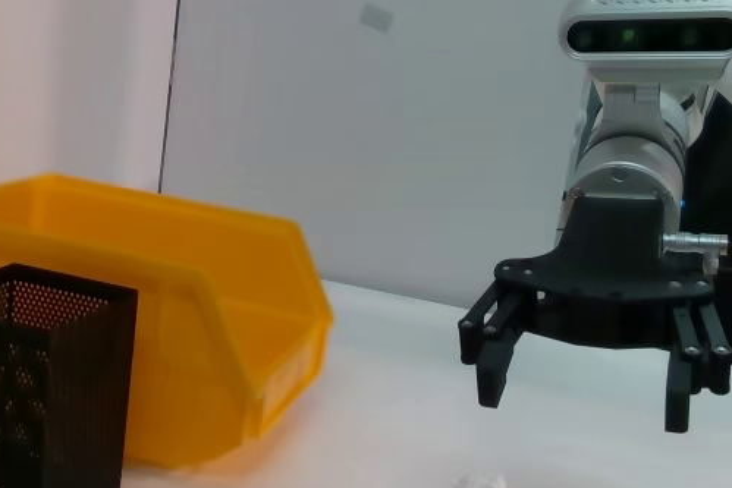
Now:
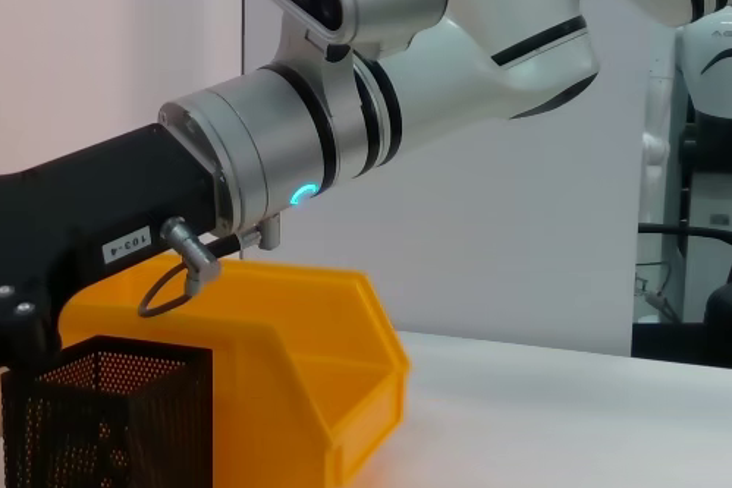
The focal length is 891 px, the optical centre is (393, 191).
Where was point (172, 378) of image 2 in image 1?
[96, 318]
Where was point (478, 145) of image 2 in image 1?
[417, 101]
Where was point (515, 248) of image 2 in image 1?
[441, 207]
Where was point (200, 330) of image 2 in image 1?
[127, 269]
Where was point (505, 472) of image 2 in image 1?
[417, 431]
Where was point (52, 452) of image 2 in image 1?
out of view
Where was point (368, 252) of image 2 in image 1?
[293, 197]
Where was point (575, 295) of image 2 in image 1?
[495, 259]
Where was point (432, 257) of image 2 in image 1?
[357, 208]
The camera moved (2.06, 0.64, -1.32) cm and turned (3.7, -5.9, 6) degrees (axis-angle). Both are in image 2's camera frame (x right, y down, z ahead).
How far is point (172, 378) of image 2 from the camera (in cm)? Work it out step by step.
Same point in image 1: (96, 318)
Lens distortion: small
With the camera's turn undone = (96, 318) rotated by (-3.7, 5.9, -6) degrees = (209, 398)
Disparity in x = 209 - 172 = 37 px
Pixels from centre = 209 - 393 = -184 px
Depth = (focal length * move right - pixels from centre * move ahead) / disparity = (891 * 2.06 - (-184) * (-1.32)) / 37 = (1835.46 - 242.88) / 37 = 1592.58 / 37 = 43.0 cm
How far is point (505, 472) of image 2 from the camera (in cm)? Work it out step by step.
Same point in image 1: (417, 431)
Lens distortion: small
With the camera's turn undone = (417, 431) rotated by (-3.7, 5.9, -6) degrees = (540, 488)
Disparity in x = 540 - 505 = 35 px
Pixels from centre = 540 - 393 = 147 px
Depth = (focal length * move right - pixels from centre * move ahead) / disparity = (891 * 2.06 - 147 * (-1.32)) / 35 = (1835.46 - (-194.04)) / 35 = 2029.5 / 35 = 58.0 cm
